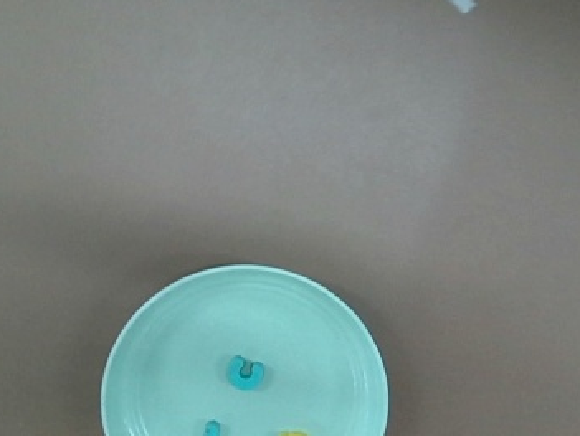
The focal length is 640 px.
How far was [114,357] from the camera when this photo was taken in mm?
427

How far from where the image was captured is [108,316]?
0.453 metres

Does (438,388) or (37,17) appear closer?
(37,17)

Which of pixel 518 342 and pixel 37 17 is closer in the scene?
pixel 37 17

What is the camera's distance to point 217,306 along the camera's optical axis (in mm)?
449

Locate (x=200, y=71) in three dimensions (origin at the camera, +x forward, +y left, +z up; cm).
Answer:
(44.2, 6.0, 9.8)

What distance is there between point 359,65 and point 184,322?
21.6 centimetres

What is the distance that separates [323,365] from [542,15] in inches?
11.37

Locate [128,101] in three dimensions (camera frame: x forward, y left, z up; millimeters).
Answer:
(442, 110, 78)

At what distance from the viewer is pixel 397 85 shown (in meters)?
0.447

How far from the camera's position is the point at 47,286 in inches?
17.70

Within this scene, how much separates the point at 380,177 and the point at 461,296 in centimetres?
10.5

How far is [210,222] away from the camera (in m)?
0.450

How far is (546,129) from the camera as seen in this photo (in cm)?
45.3

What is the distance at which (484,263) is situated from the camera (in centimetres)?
45.9

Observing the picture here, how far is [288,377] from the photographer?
0.456 m

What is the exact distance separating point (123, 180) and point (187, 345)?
0.406ft

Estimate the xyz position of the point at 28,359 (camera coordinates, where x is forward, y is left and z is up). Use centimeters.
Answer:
(45.3, 18.6, -10.1)

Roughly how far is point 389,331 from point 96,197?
22.7cm

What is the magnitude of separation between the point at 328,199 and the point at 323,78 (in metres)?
0.083
